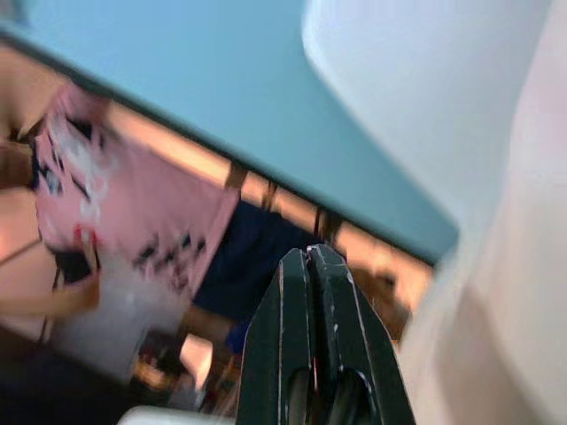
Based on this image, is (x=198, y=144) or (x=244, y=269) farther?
(x=244, y=269)

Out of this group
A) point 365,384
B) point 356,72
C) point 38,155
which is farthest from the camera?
point 38,155

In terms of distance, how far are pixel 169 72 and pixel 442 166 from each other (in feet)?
1.259

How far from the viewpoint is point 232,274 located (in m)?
0.971

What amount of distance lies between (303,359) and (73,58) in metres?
0.592

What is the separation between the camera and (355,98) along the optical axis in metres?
0.438

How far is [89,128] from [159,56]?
1.679 ft

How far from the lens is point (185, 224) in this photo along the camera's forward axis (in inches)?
37.29

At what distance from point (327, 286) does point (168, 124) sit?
511 millimetres

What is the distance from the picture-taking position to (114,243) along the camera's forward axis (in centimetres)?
95.0

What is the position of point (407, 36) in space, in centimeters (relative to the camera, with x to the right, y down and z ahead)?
(13.2, -19.5, 39.6)

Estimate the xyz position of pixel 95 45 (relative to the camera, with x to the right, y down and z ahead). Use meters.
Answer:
(-0.268, -0.234, 0.500)

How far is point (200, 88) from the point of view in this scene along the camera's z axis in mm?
509

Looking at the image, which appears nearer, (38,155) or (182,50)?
(182,50)

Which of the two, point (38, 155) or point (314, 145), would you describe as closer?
point (314, 145)

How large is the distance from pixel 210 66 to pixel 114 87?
14.6 centimetres

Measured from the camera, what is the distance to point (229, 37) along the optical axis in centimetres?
48.3

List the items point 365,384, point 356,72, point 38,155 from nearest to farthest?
1. point 365,384
2. point 356,72
3. point 38,155

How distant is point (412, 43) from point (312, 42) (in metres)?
0.124

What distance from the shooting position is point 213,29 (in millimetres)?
481

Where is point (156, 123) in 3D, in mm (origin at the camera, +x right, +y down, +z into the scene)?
(-194, -133, 535)

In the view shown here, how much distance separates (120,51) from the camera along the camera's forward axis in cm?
50.1

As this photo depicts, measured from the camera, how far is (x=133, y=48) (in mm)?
498
